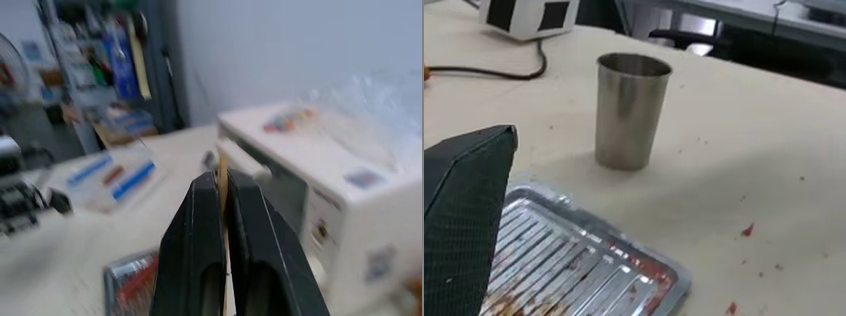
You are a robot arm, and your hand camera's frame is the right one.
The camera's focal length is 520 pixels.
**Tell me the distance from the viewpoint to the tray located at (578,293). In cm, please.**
28.8 cm

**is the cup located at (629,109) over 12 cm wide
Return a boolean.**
false

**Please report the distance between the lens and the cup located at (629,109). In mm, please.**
410 mm

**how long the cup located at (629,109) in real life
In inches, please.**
3.9 in

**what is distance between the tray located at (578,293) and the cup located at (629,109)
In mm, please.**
161 mm

